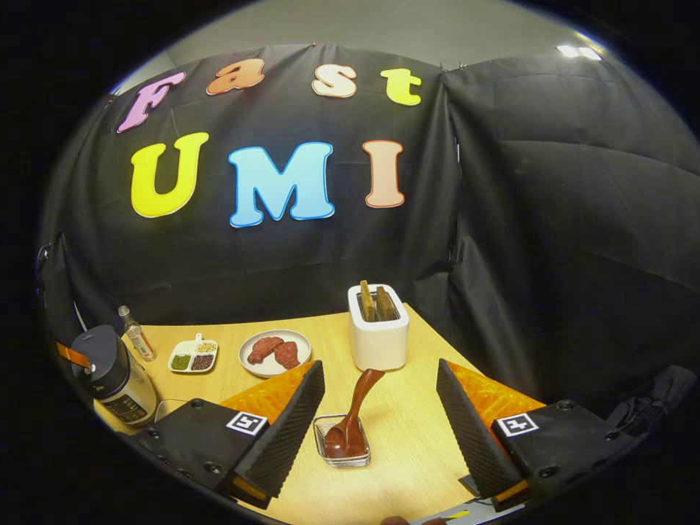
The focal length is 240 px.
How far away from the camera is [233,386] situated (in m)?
0.44

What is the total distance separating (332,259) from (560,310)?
866mm

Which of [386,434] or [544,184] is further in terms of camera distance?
[544,184]

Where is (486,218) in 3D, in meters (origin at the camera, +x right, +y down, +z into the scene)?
(0.562, -0.215, 0.841)

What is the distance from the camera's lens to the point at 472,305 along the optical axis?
0.85 m

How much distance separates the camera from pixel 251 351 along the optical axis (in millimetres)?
552

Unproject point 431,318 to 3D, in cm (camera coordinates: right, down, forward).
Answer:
(36.4, 28.9, 99.0)

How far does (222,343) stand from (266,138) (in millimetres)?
777

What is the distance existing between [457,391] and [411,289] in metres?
0.95

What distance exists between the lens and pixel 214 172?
0.66m

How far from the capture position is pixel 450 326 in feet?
3.20

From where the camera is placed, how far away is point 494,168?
2.470ft

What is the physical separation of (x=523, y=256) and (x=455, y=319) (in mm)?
447

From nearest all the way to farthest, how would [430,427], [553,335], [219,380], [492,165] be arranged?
[430,427], [219,380], [553,335], [492,165]

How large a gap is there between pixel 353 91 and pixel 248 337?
1107mm

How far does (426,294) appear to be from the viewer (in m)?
1.00

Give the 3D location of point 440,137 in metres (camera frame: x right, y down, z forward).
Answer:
(0.395, -0.671, 0.890)

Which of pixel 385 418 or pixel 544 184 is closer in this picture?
pixel 385 418

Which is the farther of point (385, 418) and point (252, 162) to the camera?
point (252, 162)

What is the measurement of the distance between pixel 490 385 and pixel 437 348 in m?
0.53

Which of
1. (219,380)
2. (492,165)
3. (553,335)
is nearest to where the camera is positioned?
(219,380)

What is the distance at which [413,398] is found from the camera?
1.305 ft

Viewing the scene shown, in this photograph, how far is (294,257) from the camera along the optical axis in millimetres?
822
